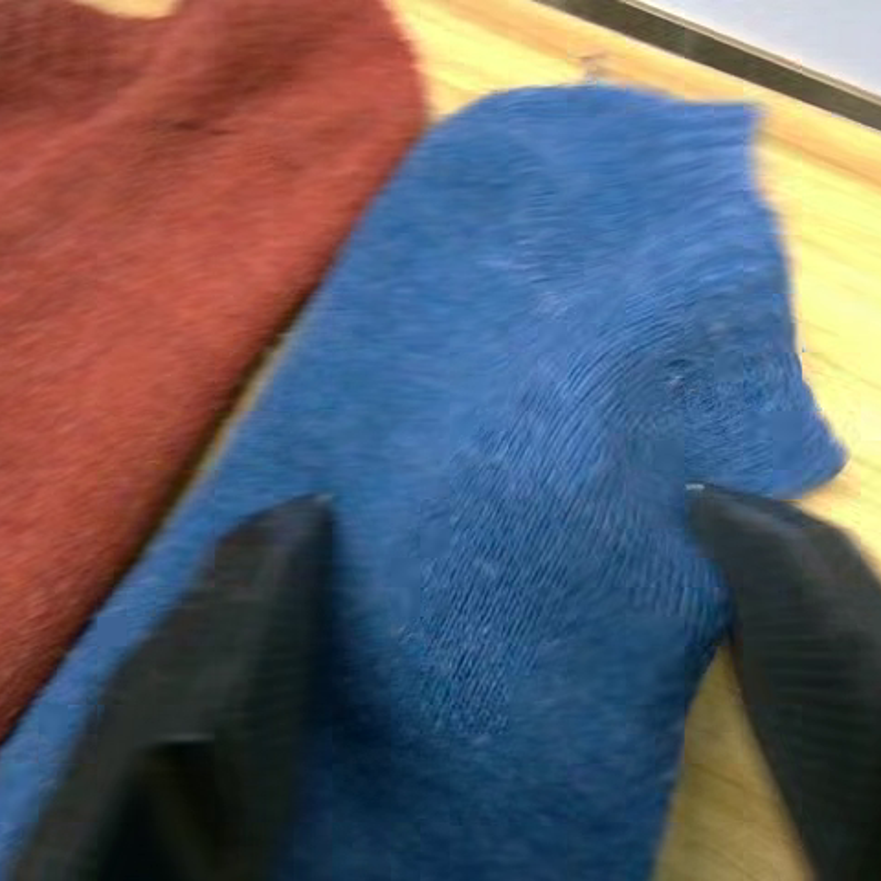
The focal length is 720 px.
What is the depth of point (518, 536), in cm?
9.0
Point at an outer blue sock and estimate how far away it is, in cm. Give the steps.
Location: (546, 338)
Edges: (244, 421), (681, 721)
Apparent size = sqrt((681 - 244)**2 + (721 - 421)**2) = 530 px
Actual size ~ 7.1 cm
Depth = focal length * actual size / apparent size = 720 * 7.1 / 530 = 9.6 cm
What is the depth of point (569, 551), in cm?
8.9
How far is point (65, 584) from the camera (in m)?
0.092
